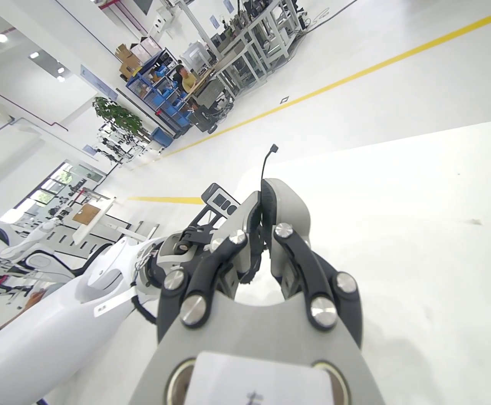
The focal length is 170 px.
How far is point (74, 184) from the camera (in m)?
4.835
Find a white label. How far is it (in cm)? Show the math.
Pixel: (222, 379)
Edge pixels: (191, 378), (329, 378)
Size in pixels = 329 - 191 = 138 px
Actual size: about 3.7 cm
Depth = focal length * actual size / size in pixels = 170 * 3.7 / 138 = 4.6 cm
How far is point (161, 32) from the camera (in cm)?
425.5
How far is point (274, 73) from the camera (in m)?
3.310
